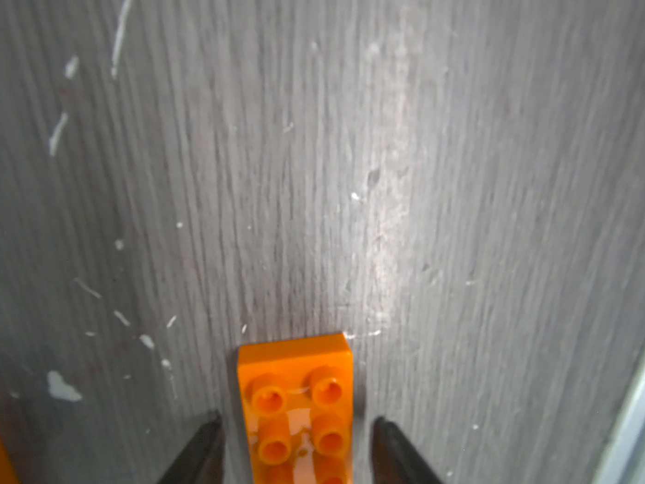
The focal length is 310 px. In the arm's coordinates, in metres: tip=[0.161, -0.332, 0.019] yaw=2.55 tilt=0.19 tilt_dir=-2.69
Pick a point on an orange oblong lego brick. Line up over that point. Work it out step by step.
Orange oblong lego brick: pixel (299, 436)
Where the gripper would land: (292, 442)
Error right in the image ~ 0.002 m
Error up in the image ~ 0.006 m
Image right, in the arm's axes = (cos(yaw), sin(yaw)) = (cos(2.55), sin(2.55)) = (-0.830, 0.558)
Image up, in the arm's axes = (-sin(yaw), cos(yaw)) = (-0.558, -0.830)
Move = error right * image right + error up * image up = 0.002 * (-0.830, 0.558) + 0.006 * (-0.558, -0.830) = (-0.005, -0.004) m
Target = tip + move = (0.161, -0.332) + (-0.005, -0.004) = (0.156, -0.336) m
Length of the move = sqrt((-0.005)**2 + (-0.004)**2) = 0.006 m
Already lined up (within 0.02 m)? 0.006 < 0.02, so yes
